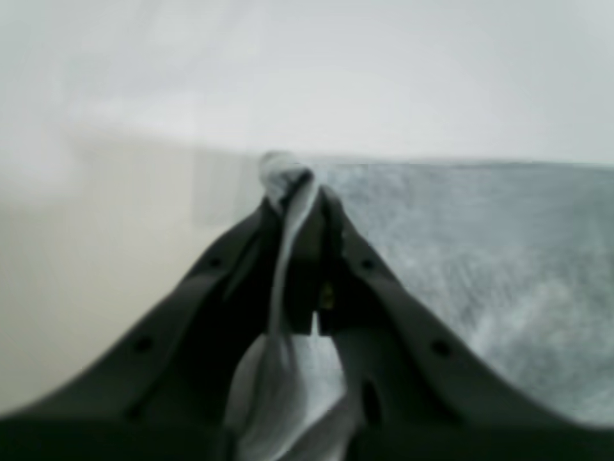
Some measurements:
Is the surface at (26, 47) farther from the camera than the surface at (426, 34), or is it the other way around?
surface at (426, 34)
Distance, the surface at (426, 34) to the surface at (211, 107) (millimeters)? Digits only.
113
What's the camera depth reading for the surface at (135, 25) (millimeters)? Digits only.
152
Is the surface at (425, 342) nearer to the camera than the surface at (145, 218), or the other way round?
surface at (425, 342)
